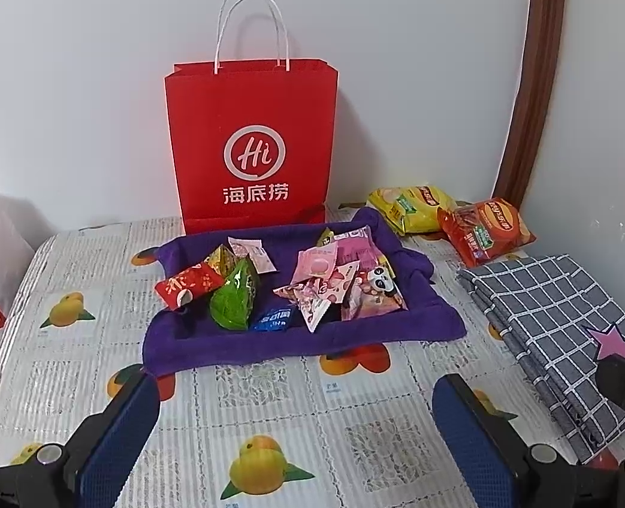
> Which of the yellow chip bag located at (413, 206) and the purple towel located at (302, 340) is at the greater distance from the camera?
yellow chip bag
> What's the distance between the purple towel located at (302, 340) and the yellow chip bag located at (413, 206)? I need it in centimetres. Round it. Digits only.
34
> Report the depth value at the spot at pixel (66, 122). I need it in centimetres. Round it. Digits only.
48
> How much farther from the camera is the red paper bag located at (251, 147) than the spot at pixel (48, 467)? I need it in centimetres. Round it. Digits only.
43
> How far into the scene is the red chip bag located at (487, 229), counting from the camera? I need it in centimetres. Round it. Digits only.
58
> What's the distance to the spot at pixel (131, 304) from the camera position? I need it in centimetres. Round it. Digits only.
45
